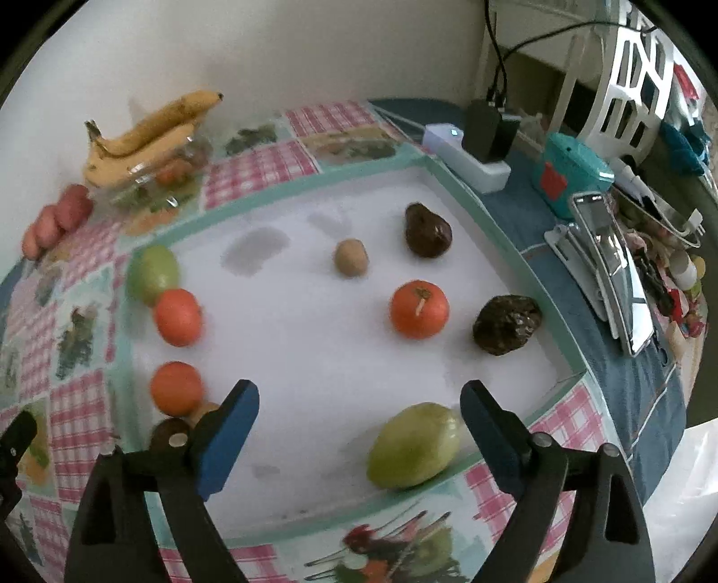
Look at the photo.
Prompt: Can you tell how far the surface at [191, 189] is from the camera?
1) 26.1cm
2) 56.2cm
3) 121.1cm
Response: 1) 26.1cm

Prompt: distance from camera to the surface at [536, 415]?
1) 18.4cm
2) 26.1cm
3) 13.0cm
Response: 3) 13.0cm

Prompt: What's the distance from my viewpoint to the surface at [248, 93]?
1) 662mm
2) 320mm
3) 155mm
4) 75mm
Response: 2) 320mm

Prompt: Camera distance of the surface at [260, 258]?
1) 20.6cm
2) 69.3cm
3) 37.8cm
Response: 1) 20.6cm

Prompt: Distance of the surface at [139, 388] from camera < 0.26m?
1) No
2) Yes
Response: 2) Yes

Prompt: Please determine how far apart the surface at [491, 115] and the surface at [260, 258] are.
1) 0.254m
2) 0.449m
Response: 1) 0.254m

